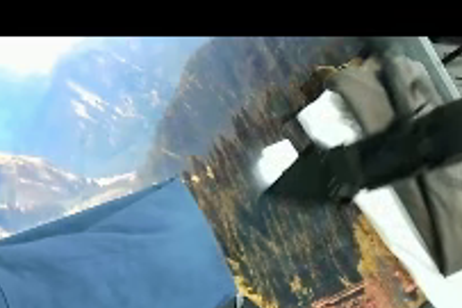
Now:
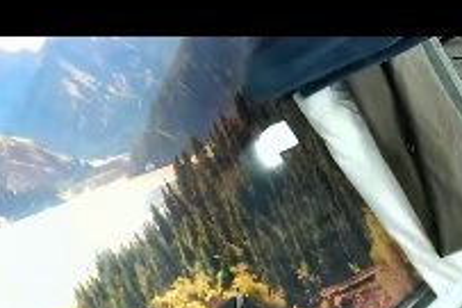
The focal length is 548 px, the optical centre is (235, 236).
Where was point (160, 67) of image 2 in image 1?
[166, 88]
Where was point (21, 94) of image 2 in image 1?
[30, 114]
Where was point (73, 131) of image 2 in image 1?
[80, 150]
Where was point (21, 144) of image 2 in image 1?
[29, 163]
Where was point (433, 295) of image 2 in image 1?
out of view
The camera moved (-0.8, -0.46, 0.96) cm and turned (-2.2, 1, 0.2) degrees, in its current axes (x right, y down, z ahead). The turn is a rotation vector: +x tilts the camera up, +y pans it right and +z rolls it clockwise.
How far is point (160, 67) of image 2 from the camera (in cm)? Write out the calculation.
Match in image 1: (166, 88)
Lens distortion: small
Corrected for the turn = (166, 88) rotated by (2.2, -1, -0.2) degrees = (155, 65)
Parallax in x = 155 - 160 = -5 px, too small to triangulate
Estimated depth ≈ 66.2 cm
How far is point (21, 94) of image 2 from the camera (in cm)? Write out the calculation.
Match in image 1: (30, 114)
Lens distortion: small
Corrected for the turn = (30, 114) rotated by (2.2, -1, -0.2) degrees = (17, 92)
Parallax in x = 17 - 21 = -4 px, too small to triangulate
Estimated depth ≈ 55.5 cm
